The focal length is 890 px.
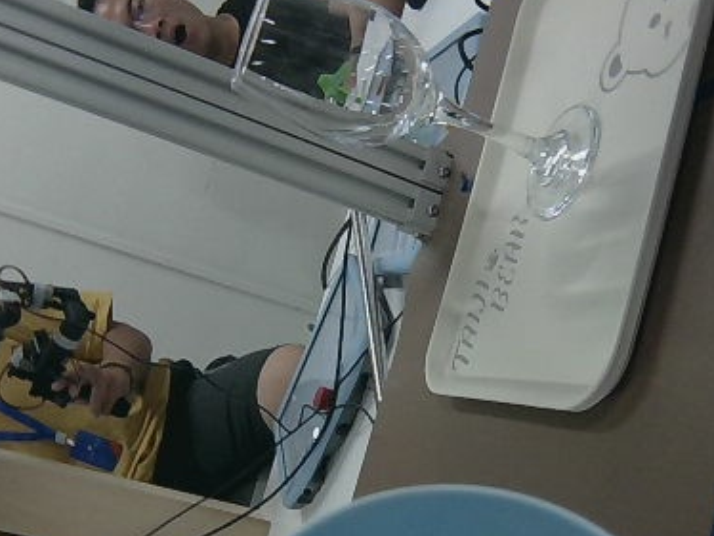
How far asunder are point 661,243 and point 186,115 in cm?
36.6

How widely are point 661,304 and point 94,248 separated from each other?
87.64 inches

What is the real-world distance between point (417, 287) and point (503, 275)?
14.1 cm

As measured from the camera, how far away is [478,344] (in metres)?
0.563

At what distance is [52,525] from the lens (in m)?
1.178

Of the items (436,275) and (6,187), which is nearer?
(436,275)

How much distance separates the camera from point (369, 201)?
688 mm

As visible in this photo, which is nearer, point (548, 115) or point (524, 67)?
point (548, 115)

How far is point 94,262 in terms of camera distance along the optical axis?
2453 mm

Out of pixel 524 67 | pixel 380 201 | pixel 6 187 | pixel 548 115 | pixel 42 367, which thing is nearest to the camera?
pixel 548 115

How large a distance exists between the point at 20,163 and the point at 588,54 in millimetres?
2134

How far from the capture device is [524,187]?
0.576 metres

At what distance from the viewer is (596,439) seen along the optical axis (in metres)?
0.411

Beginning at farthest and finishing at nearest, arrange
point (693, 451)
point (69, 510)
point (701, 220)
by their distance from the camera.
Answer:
point (69, 510), point (701, 220), point (693, 451)

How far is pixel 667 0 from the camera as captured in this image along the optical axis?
1.576 feet

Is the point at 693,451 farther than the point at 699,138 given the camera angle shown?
No

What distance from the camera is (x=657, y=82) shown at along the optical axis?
464 mm

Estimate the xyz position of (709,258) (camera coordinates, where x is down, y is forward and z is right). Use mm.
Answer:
(-4, 379, 152)

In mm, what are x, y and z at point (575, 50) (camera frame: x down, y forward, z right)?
(-136, 569, 138)

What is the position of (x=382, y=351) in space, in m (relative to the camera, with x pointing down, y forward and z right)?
(0.091, 0.960, 0.028)

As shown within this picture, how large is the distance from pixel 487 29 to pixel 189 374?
3.703 ft

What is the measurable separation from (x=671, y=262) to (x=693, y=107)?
7.9cm

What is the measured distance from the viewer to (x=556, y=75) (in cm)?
58.4
